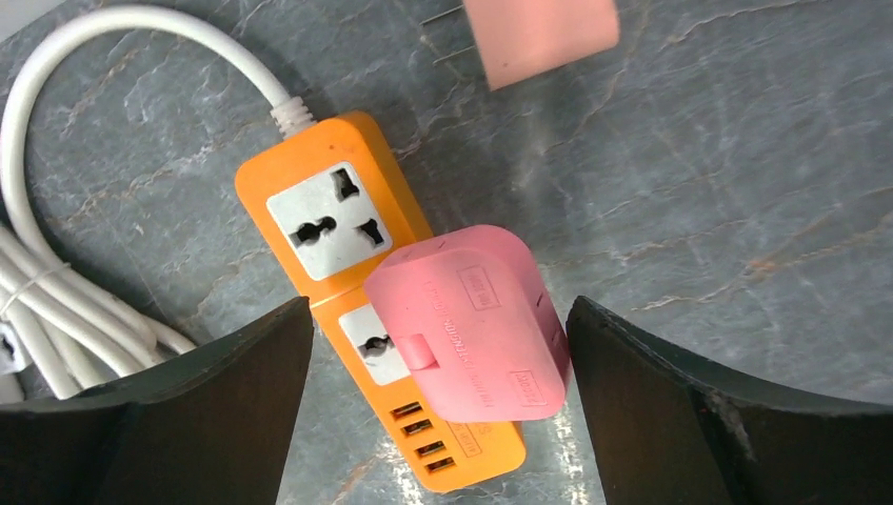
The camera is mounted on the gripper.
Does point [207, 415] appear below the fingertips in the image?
yes
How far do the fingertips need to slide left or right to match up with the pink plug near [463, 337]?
0.3 inches to the right
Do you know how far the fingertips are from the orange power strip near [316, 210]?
about 2.1 inches
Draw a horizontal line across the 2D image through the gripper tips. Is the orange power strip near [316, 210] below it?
no
